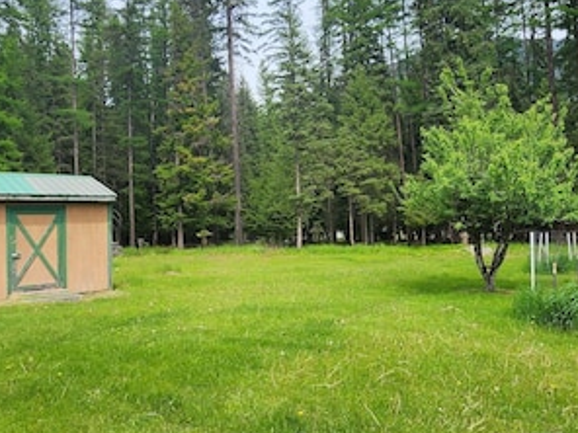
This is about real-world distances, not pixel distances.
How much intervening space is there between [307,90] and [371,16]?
5.75 m

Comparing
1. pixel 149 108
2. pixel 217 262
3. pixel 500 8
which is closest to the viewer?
pixel 217 262

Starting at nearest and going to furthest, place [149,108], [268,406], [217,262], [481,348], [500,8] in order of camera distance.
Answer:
1. [268,406]
2. [481,348]
3. [217,262]
4. [500,8]
5. [149,108]

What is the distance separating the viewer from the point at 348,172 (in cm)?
2772

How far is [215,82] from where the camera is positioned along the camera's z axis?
3491 centimetres

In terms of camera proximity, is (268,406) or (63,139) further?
(63,139)

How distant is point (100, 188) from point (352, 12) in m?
23.2

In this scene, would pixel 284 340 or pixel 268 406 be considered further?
pixel 284 340

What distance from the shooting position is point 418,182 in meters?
10.7

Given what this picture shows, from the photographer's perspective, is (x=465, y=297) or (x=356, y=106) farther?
(x=356, y=106)

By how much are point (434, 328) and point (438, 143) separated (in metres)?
4.57

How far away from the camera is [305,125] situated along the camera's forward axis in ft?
90.9

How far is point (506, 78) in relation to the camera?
29.8m

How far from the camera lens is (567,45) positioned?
27.9 m

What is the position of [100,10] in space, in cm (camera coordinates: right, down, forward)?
(-1038, -1139, 3181)

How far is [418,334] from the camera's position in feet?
21.2

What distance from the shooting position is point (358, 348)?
229 inches

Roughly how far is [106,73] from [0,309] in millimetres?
26463

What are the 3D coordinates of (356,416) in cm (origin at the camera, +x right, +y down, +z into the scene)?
(46, 135, 391)

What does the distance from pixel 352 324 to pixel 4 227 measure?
714 centimetres

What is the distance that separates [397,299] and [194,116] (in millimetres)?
21216

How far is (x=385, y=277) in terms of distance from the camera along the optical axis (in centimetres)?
1296

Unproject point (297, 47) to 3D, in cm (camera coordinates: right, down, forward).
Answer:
(48, -875, 2961)
